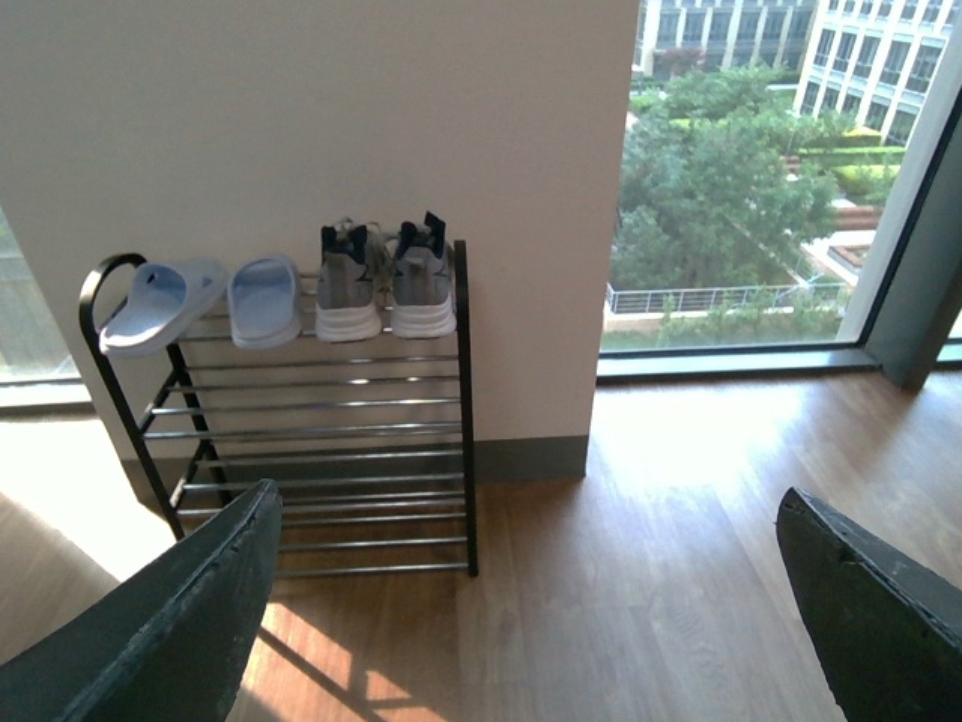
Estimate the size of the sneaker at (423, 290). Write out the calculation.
Physical size: about 13.5 cm
Endpoints: (423, 226), (423, 337)
Apparent size = 337 - 226 = 111 px
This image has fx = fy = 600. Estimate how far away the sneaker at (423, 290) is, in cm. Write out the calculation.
Distance = focal length * physical size / apparent size = 600 * 13.5 / 111 = 73.0 cm
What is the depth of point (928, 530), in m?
1.096
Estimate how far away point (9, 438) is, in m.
1.187
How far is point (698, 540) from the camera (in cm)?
104.9
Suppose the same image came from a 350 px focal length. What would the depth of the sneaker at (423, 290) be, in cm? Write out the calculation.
Distance = focal length * physical size / apparent size = 350 * 13.5 / 111 = 42.6 cm
